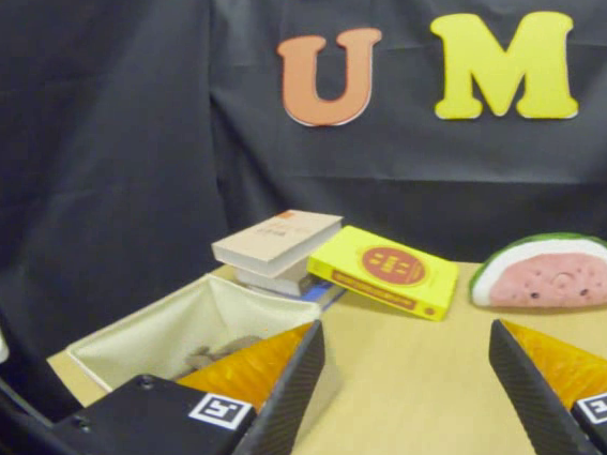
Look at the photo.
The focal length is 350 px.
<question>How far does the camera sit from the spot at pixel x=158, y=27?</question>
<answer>86.4 cm</answer>
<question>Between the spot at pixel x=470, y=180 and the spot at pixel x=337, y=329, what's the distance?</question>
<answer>52.4 cm</answer>
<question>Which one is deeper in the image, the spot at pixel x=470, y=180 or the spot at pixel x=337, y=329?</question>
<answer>the spot at pixel x=470, y=180</answer>
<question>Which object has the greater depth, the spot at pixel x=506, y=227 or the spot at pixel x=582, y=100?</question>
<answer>the spot at pixel x=506, y=227</answer>
